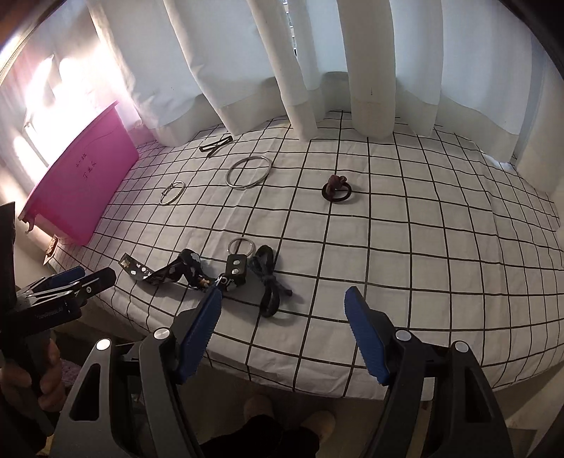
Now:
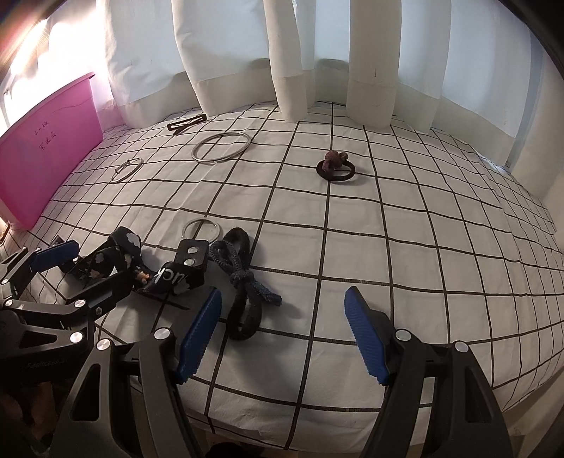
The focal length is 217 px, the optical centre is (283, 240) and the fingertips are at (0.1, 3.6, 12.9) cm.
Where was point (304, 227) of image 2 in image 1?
[310, 242]
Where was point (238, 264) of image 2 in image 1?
[265, 271]
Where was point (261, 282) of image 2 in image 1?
[279, 282]
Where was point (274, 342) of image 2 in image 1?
[286, 318]
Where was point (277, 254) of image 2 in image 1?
[290, 262]
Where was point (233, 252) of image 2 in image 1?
[262, 263]
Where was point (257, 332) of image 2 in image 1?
[277, 312]
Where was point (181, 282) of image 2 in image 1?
[231, 284]
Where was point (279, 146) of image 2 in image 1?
[294, 169]
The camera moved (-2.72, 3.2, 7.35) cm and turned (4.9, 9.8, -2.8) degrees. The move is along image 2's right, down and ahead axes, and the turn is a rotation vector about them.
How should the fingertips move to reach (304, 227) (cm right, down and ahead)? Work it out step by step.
In image 1: (310, 242)
Lens distortion: small
With the camera's turn undone = (310, 242) rotated by (-4.9, -9.8, 2.8) degrees = (272, 261)
Shift in y = 261 - 227 = 34 px
Pixels from centre = 261 - 240 = 21 px
Depth = (focal length * move down - pixels from centre * move ahead) / shift = (217 * 3.2 - 21 * 7.35) / 34 = (694.4 - 154.35) / 34 = 540.05 / 34 = 15.9 cm
Right of the camera = (x - centre x) * depth / focal length = (304 - 283) * 15.9 / 217 = 1.5 cm
Down from the camera = (y - centre y) * depth / focal length = (227 - 240) * 15.9 / 217 = -1.0 cm
Offset = (right, down, depth) - fingertips = (1.5, -1.0, 15.9) - (0.1, 3.6, 12.9) = (1.4, -4.6, 3.0) cm
Would closing now pinch that exact spot? no
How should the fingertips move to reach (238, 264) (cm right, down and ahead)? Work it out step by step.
In image 1: (265, 271)
Lens distortion: small
With the camera's turn undone = (265, 271) rotated by (-4.9, -9.8, 2.8) degrees = (224, 290)
Shift in y = 290 - 264 = 26 px
Pixels from centre = 290 - 240 = 50 px
Depth = (focal length * move down - pixels from centre * move ahead) / shift = (217 * 3.2 - 50 * 7.35) / 26 = (694.4 - 367.5) / 26 = 326.9 / 26 = 12.6 cm
Right of the camera = (x - centre x) * depth / focal length = (238 - 283) * 12.6 / 217 = -2.6 cm
Down from the camera = (y - centre y) * depth / focal length = (264 - 240) * 12.6 / 217 = 1.4 cm
Offset = (right, down, depth) - fingertips = (-2.6, 1.4, 12.6) - (0.1, 3.6, 12.9) = (-2.7, -2.2, -0.3) cm
Would closing now pinch that exact spot? no
